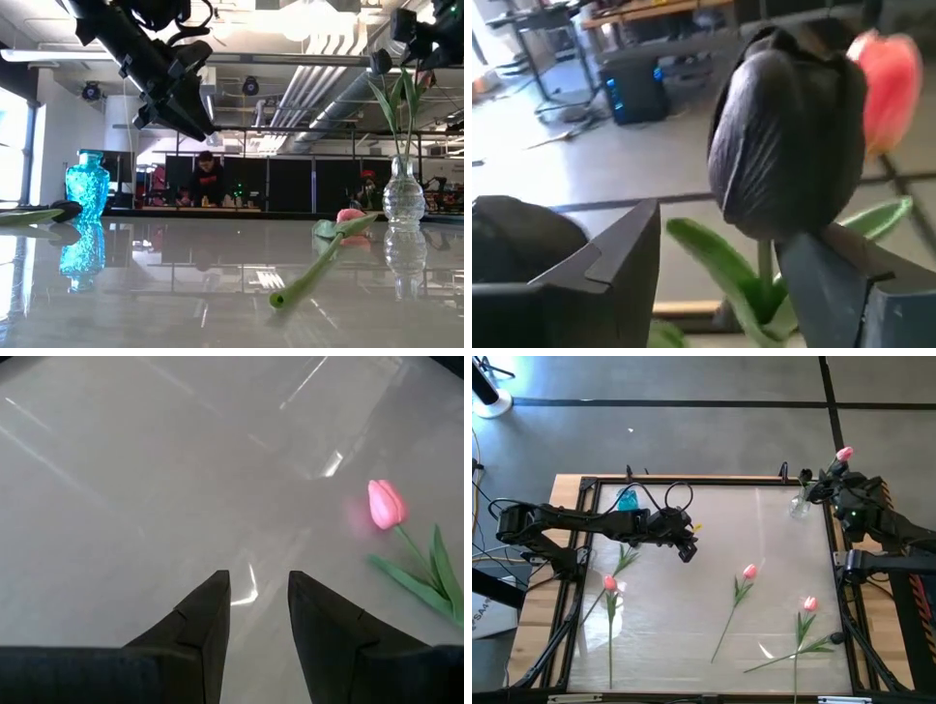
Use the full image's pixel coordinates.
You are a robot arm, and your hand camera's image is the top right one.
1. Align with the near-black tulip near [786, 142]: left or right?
right
